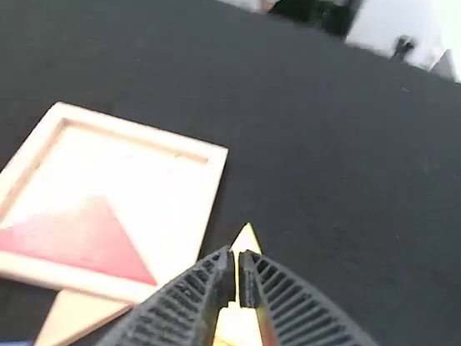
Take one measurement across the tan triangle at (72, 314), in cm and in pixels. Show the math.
Real size ~ 2.5 cm
Edges: (59, 292), (84, 335)
Size in the image = sqrt((84 - 59)**2 + (335 - 292)**2) = 50 px
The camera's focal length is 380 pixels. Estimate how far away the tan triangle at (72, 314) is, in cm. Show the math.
Depth = focal length * real size / size in the image = 380 * 2.5 / 50 = 19.0 cm
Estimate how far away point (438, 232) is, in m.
0.259
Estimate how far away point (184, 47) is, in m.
0.319
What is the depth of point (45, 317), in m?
0.184
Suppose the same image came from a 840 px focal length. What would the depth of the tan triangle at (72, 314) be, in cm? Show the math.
Depth = focal length * real size / size in the image = 840 * 2.5 / 50 = 42.0 cm
